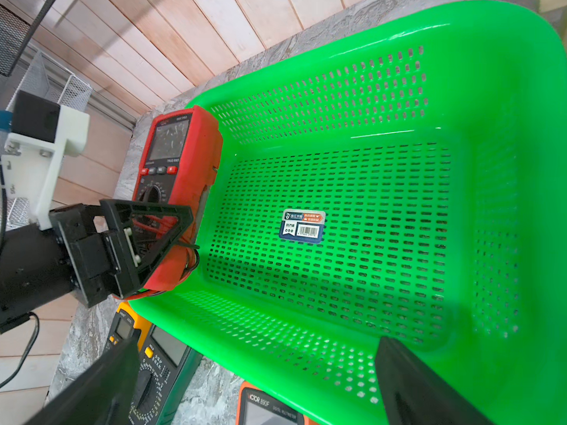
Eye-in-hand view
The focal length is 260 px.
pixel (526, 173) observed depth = 151 mm
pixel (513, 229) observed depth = 161 mm
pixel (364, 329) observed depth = 243 mm
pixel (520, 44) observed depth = 163 mm
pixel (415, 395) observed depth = 83 mm
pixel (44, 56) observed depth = 487 mm
